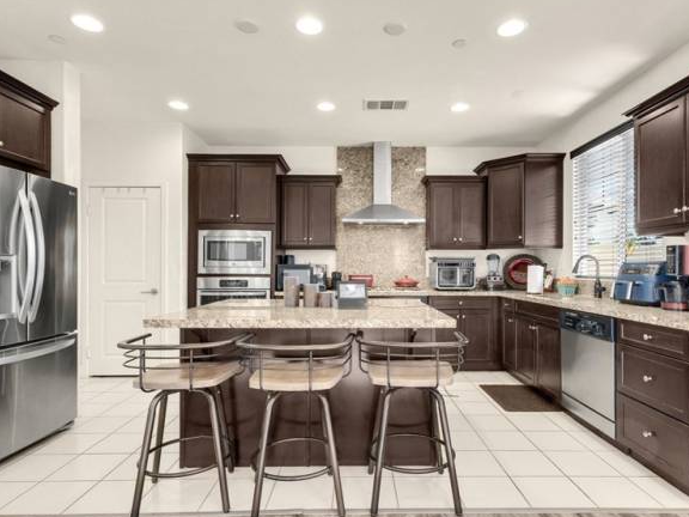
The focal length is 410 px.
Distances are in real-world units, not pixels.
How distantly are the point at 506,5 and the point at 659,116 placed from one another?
132 cm

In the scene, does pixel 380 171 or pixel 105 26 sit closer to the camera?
pixel 105 26

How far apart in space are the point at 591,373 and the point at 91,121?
5.39 meters

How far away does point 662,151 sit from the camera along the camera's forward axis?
8.85ft

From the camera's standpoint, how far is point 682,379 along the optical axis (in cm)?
208

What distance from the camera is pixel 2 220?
2530mm

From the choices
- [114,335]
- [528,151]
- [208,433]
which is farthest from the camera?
[528,151]

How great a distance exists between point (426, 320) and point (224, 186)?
11.5ft

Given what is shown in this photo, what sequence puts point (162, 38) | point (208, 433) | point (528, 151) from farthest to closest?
point (528, 151) > point (162, 38) > point (208, 433)

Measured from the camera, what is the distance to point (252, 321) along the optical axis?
213 cm

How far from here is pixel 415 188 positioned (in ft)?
18.0

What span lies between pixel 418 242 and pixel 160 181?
319cm

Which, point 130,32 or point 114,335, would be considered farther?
point 114,335

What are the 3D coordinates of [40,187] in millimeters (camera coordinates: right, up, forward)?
(-1966, 459, 2769)

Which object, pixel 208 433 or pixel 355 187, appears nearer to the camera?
pixel 208 433

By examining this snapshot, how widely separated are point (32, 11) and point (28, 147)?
2.90ft

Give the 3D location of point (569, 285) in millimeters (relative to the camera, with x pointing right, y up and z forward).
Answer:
(2240, -268, 3981)

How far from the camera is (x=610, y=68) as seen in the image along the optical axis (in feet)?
10.6

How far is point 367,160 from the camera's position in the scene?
18.1ft

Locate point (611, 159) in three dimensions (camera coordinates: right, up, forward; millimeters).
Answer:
(2572, 945, 3865)

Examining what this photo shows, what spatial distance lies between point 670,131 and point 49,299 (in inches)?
168

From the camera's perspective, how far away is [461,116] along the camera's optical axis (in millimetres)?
4315

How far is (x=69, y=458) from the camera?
8.77 ft
